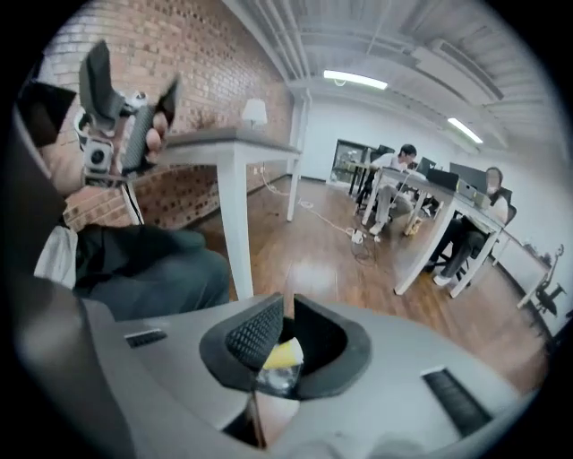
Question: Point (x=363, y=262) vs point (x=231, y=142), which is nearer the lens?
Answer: point (x=231, y=142)

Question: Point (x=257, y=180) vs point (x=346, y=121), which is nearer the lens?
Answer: point (x=257, y=180)

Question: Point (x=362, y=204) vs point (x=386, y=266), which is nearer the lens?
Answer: point (x=386, y=266)

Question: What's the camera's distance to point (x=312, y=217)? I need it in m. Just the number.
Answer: 1.72

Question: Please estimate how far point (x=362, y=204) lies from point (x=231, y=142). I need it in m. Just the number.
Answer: 2.45

